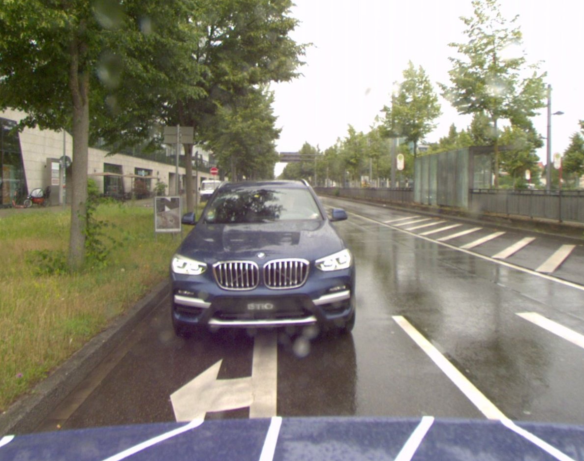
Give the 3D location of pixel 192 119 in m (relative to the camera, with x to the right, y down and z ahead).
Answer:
(-3.62, -4.04, 15.76)

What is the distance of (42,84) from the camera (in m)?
6.42

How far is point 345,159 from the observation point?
4637 centimetres

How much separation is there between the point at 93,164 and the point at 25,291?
119ft

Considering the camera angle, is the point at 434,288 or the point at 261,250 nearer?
the point at 261,250

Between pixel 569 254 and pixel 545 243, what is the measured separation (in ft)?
6.41

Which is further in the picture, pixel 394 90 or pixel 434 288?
pixel 394 90

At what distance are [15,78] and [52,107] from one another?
0.85 m

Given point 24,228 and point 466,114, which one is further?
point 466,114

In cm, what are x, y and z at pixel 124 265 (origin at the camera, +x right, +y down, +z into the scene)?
(-312, 62, 823)

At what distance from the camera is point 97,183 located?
36.6m

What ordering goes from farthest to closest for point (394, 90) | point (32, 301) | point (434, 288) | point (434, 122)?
point (394, 90) > point (434, 122) > point (434, 288) > point (32, 301)

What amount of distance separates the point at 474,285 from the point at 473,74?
1142 centimetres

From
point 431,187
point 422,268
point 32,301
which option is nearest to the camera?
point 32,301

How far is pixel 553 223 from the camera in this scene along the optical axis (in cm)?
1332

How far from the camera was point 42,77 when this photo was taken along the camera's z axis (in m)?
6.48

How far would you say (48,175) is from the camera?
3041cm

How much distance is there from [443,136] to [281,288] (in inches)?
3082

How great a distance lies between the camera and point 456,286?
7491mm

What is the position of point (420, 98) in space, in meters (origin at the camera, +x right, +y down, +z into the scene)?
(7.52, -7.82, 26.10)

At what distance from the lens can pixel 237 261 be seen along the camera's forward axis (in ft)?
13.9

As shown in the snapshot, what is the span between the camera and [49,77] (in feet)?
20.5

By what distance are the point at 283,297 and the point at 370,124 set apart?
3455cm
